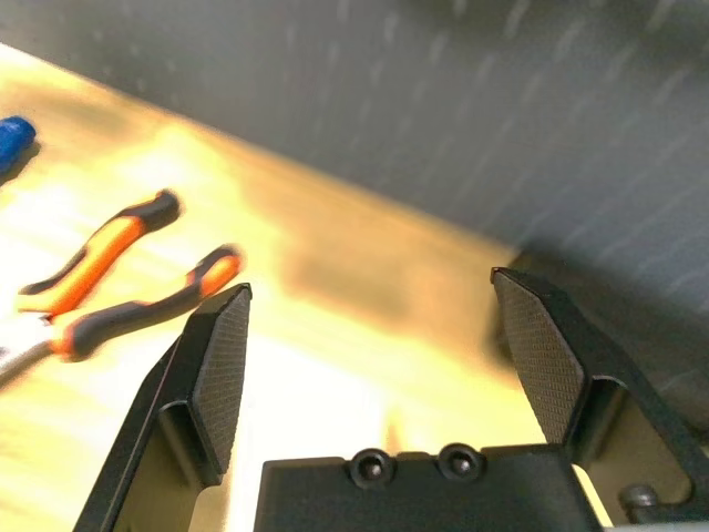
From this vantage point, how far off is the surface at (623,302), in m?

~0.303 meters

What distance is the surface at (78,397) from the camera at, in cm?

~20.5 centimeters

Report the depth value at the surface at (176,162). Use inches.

~11.4 inches

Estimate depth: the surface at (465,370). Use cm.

~27.3 centimeters

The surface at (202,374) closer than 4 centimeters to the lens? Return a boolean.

false

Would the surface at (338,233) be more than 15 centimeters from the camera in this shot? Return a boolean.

true

